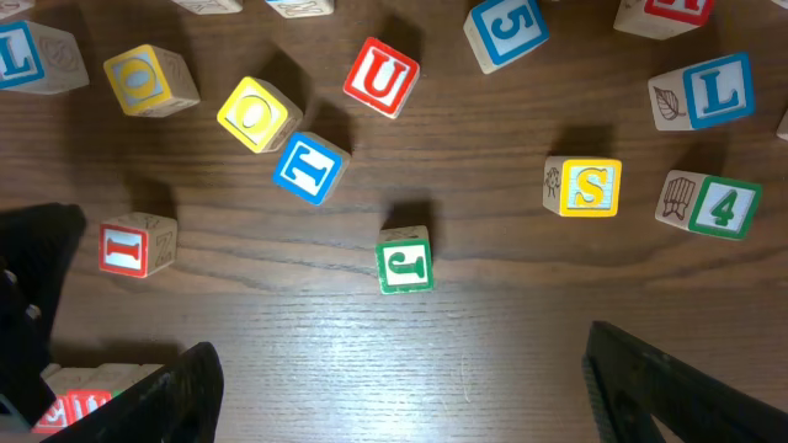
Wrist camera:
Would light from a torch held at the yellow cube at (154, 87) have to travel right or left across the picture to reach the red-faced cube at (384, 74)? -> right
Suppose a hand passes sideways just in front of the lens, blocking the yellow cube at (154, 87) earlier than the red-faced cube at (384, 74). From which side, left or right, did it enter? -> left
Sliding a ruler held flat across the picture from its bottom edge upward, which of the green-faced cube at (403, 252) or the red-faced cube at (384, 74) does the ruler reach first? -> the green-faced cube
